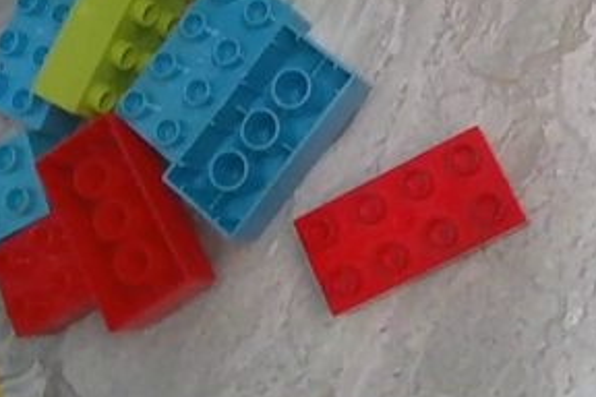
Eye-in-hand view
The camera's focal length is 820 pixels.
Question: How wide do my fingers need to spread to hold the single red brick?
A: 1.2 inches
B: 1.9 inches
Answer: A

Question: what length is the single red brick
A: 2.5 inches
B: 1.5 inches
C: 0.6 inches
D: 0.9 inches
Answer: A

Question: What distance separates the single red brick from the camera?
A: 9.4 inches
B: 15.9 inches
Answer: A

